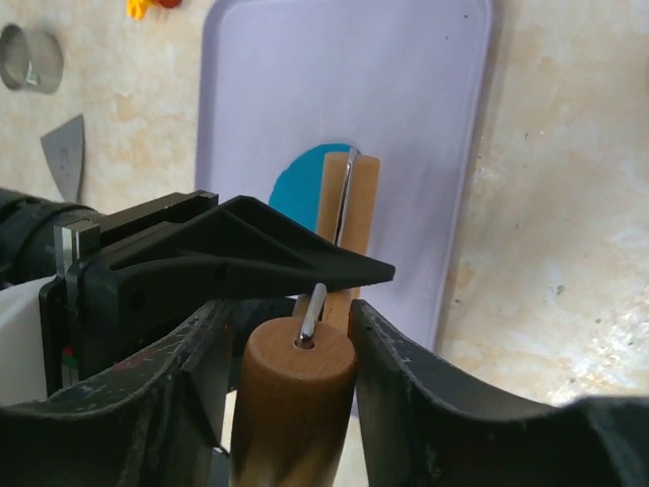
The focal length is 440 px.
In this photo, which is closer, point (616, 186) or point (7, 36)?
point (616, 186)

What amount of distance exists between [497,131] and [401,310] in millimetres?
134

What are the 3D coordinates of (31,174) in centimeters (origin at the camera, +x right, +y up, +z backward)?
(-36.3, 8.6, -52.1)

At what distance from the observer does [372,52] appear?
297 mm

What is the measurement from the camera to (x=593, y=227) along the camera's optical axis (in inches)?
9.99

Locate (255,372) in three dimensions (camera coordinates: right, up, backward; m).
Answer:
(-0.017, -0.031, -0.106)

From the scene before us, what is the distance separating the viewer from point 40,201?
182 mm

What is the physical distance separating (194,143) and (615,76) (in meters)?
0.31

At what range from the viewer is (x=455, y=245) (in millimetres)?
291

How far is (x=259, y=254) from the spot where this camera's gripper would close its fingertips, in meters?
0.04

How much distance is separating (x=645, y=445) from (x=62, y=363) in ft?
0.49

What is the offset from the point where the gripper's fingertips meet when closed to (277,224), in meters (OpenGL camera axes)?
(-0.010, 0.030, -0.053)

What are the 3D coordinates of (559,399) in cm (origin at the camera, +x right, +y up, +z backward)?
(14.4, -9.6, -27.5)

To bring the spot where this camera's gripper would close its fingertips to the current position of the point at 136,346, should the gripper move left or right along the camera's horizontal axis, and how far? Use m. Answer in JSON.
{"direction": "left", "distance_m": 0.048}

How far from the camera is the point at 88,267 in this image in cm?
12.2

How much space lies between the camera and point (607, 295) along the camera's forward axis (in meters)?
0.26

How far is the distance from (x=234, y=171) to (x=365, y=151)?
0.12m

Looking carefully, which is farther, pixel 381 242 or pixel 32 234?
pixel 381 242

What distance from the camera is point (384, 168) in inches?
12.00

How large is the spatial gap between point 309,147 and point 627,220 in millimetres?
204

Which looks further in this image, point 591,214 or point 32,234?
point 591,214

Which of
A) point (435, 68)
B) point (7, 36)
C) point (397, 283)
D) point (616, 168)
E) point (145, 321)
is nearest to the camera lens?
point (145, 321)

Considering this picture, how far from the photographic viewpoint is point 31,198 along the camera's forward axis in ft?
0.60

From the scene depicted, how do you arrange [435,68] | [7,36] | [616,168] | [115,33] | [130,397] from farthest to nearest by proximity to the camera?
[7,36], [115,33], [435,68], [616,168], [130,397]

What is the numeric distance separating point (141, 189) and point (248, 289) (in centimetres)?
31.9

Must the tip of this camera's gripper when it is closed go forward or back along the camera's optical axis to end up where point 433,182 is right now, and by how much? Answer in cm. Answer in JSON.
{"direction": "forward", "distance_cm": 14.2}

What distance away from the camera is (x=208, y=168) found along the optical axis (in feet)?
1.25
